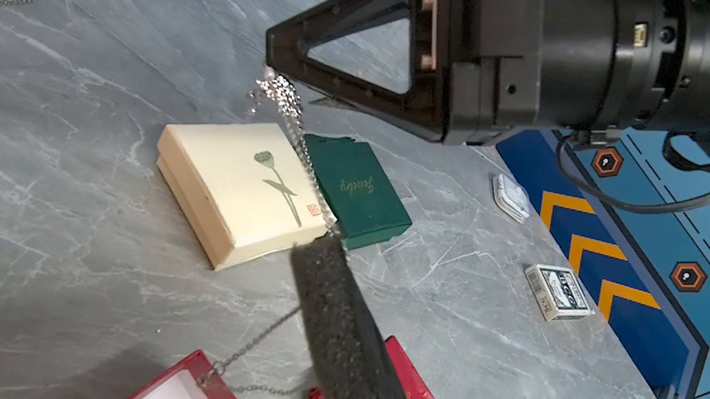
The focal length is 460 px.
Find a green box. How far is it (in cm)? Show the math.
Position in the image: (357, 189)
Endpoints: (334, 137), (382, 241)
Apparent size = √((382 - 334)² + (241 - 137)²) = 115 px
True size ≈ 9.5 cm
Depth = focal length × true size / apparent size = 460 × 9.5 / 115 = 38.0 cm
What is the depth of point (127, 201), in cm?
28.5
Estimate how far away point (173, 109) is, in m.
0.34
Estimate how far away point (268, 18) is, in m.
0.49
